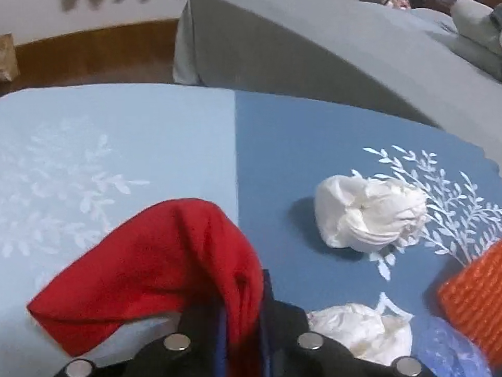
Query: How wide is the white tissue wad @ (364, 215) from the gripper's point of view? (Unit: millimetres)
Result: 43 mm
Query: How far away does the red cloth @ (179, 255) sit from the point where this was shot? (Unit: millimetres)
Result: 116 mm
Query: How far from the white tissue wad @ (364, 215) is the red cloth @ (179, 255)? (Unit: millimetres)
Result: 106 mm
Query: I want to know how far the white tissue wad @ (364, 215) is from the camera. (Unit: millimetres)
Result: 168 mm
